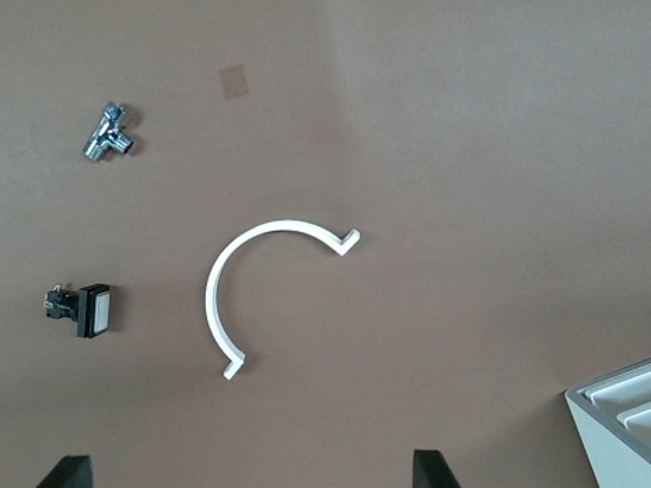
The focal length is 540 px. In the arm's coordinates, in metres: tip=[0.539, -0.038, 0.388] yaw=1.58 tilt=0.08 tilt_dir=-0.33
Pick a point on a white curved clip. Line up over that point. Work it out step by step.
White curved clip: at (277, 225)
Spot straight below the gripper: (290, 257)
Offset right in the picture ≈ -0.012 m
Offset up in the picture ≈ 0.033 m
Picture right, in the arm's axes = (cos(yaw), sin(yaw)) = (cos(1.58), sin(1.58)) = (-0.009, 1.000)
Picture up, in the arm's axes = (-sin(yaw), cos(yaw)) = (-1.000, -0.009)
Move = offset right * picture right + offset up * picture up = -0.012 * (-0.009, 1.000) + 0.033 * (-1.000, -0.009) = (-0.033, -0.012) m
New position = tip + move = (0.539, -0.038) + (-0.033, -0.012) = (0.506, -0.050) m
Distance to move = sqrt((-0.033)^2 + (-0.012)^2) = 0.035 m
Lined up before the move (within 0.02 m)? 0.035 >= 0.02, so no
